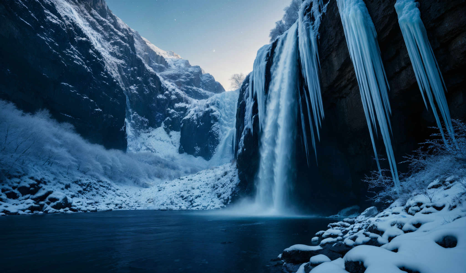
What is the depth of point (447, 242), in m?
2.385
